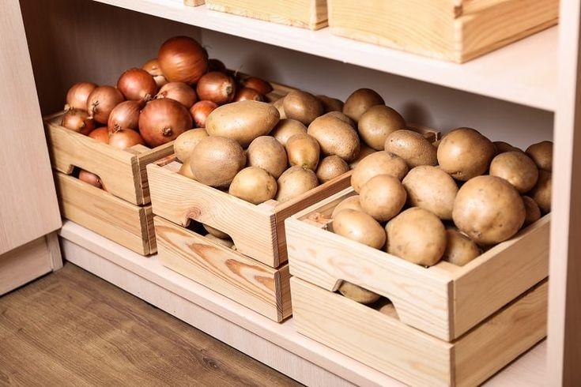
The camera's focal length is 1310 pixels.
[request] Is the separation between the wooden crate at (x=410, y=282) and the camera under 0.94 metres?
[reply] no
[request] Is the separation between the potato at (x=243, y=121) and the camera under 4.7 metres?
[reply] yes
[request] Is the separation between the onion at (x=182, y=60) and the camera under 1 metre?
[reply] no
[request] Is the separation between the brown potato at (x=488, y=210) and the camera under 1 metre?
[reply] no
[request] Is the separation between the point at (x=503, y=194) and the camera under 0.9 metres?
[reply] no
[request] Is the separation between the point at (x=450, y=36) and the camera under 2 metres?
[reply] yes
